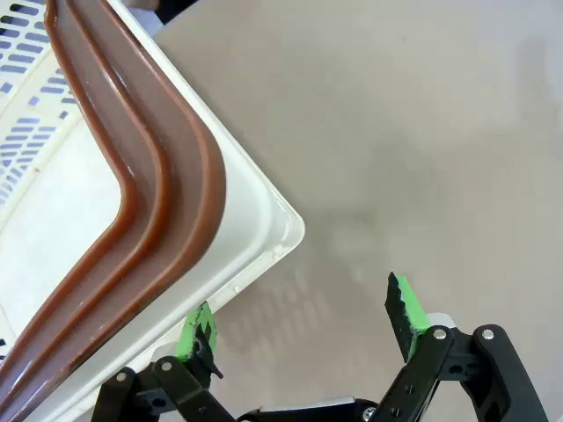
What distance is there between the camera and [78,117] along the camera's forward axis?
0.277 meters

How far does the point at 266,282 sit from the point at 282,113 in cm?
13.7

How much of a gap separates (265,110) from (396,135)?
0.109 meters

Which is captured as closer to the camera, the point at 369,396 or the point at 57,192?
the point at 369,396

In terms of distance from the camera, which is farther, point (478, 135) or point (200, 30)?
point (200, 30)

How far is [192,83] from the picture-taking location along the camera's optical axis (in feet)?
0.876

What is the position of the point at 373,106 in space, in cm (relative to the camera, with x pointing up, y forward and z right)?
(8.9, 24.3, 7.5)

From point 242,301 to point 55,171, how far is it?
0.248 metres

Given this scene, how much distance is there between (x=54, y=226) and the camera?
279 millimetres

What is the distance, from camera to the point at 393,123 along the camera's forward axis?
0.788ft

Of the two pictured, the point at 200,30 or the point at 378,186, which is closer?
the point at 378,186

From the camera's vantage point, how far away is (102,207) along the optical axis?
271 mm

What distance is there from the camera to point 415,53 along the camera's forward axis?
0.793 feet

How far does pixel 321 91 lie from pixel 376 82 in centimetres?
4.8

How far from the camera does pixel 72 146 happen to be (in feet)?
0.928

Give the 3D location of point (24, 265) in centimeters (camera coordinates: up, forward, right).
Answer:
(-5.9, 28.4, -30.4)

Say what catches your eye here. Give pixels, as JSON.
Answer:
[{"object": "brown handles", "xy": [168, 176]}]

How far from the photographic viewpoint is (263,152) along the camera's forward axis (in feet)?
0.827
